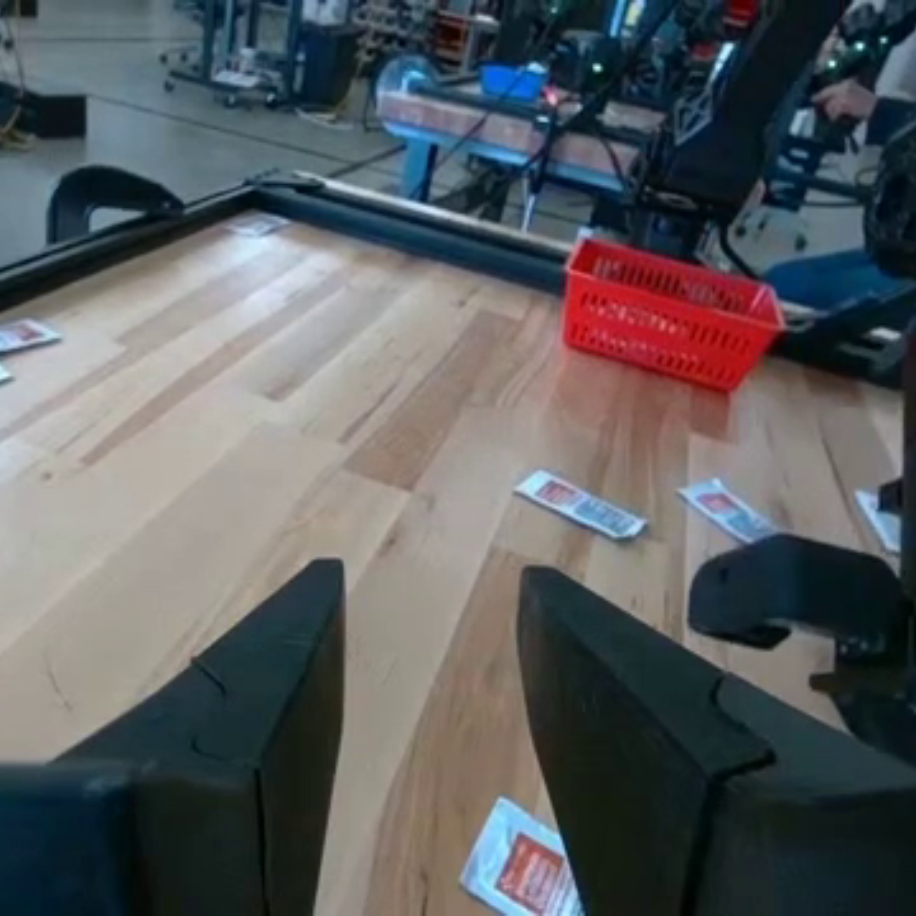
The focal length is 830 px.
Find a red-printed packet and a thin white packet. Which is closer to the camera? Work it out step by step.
Red-printed packet: pixel (515, 874), depth: about 23.9 cm
Thin white packet: pixel (545, 487), depth: about 43.1 cm
Depths: 23.9 < 43.1
Closer to the camera: red-printed packet
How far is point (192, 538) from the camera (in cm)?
34.8
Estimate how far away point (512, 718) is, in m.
0.290
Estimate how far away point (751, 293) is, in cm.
64.1
